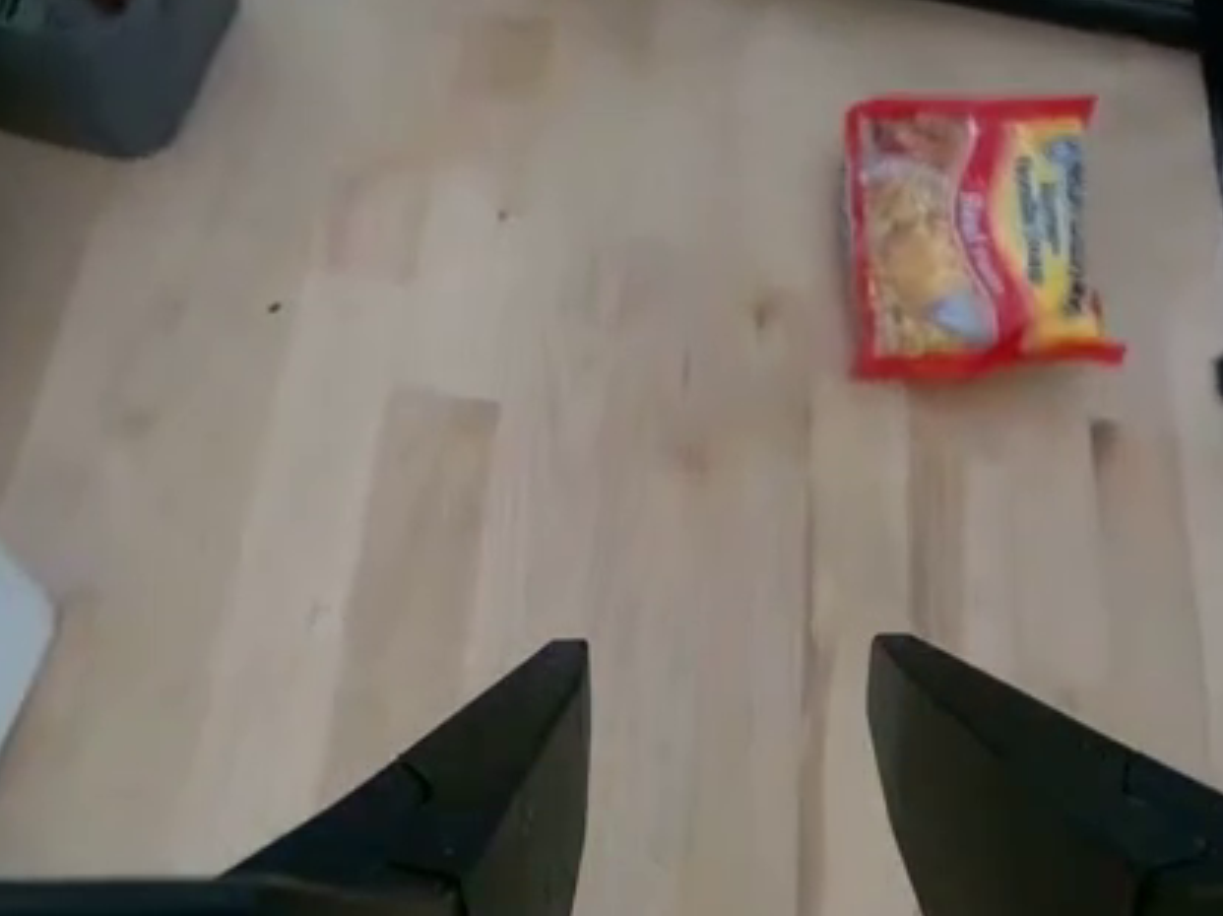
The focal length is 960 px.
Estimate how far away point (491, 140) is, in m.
0.466
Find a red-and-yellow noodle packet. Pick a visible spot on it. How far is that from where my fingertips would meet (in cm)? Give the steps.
Where the fingertips would meet: at (722, 667), depth ≈ 11.0 cm
Red-and-yellow noodle packet: at (976, 299), depth ≈ 43.0 cm
Ahead = object depth - fingertip depth = 43.0 - 11.0 = 32.0 cm
Right of the fingertips ≈ 14.4 cm
Down from the fingertips ≈ -10.9 cm
Distance = √(ahead² + right² + down²) = √(32.0² + 14.4² + (-10.9)²) = 36.7 cm
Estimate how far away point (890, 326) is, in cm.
43.1
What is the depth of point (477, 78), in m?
0.477
